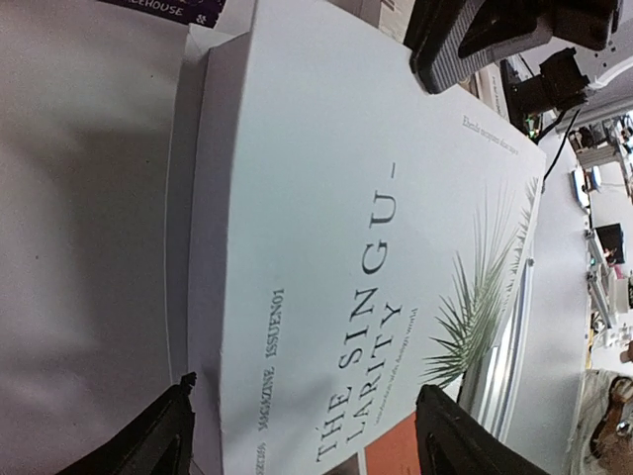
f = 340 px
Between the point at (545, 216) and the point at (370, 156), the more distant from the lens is the point at (545, 216).
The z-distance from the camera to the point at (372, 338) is 4.3 inches.
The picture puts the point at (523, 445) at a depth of 13.5 inches.
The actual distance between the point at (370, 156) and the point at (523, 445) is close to 19.8 inches.
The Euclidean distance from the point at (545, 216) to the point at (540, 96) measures 7.6 inches.
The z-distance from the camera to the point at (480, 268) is 6.5 inches.
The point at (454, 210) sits 5.0 inches from the camera.
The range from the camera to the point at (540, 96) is 16.2 inches.
